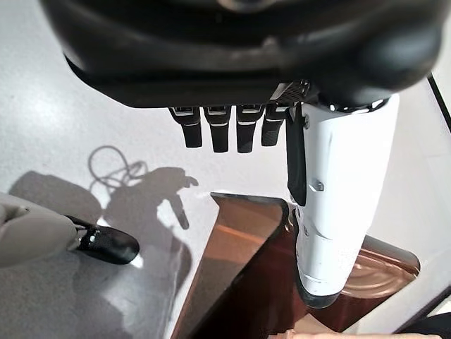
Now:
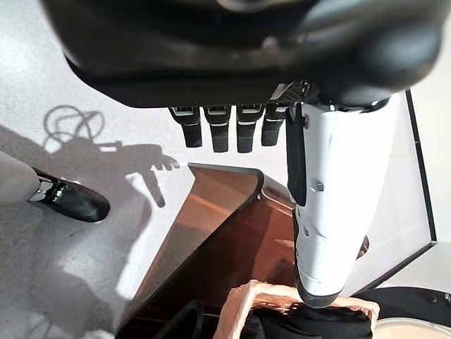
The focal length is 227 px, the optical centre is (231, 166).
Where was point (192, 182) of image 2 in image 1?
[217, 212]
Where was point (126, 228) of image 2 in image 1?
[156, 266]
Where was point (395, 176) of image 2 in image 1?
[435, 179]
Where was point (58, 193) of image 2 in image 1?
[92, 238]
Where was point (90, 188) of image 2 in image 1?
[120, 229]
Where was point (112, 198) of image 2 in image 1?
[141, 237]
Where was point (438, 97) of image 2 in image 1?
out of view
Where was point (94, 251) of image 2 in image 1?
[128, 293]
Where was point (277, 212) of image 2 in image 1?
hidden
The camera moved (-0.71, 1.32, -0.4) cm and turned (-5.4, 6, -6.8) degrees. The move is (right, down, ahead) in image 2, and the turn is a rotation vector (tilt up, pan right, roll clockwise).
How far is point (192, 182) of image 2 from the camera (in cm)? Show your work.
Same point in image 1: (217, 212)
Lens distortion: small
With the camera's turn undone = (217, 212) rotated by (5.4, -6, 6.8) degrees = (189, 187)
Disparity in y = 187 − 182 = 5 px, too small to triangulate
Estimated depth ≈ 61.5 cm
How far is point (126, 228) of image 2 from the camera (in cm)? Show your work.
Same point in image 1: (156, 266)
Lens distortion: small
With the camera's turn undone = (156, 266) rotated by (5.4, -6, 6.8) degrees = (121, 234)
Disparity in y = 234 − 228 = 6 px, too small to triangulate
Estimated depth ≈ 52.0 cm
